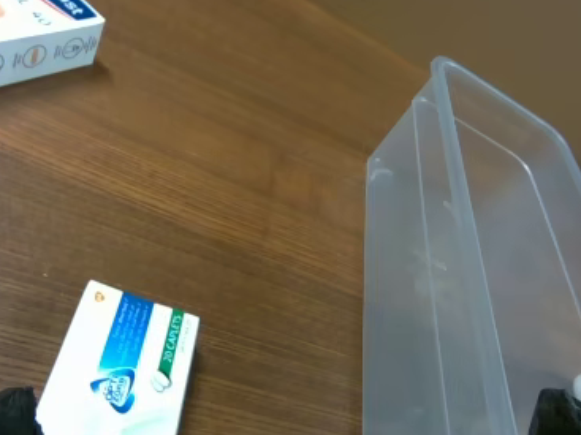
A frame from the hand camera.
Would the white toothpaste box at pixel x=108, y=408 have to move rightward in the picture to reach its centre?
Answer:
yes
Looking at this photo's reflection in a mirror, which side of the picture is the white toothpaste box at pixel x=108, y=408 on, right or left?
Answer:
right
Would tapping the container at pixel x=467, y=238 from the left move it closer to the middle of the image?
Answer:
no
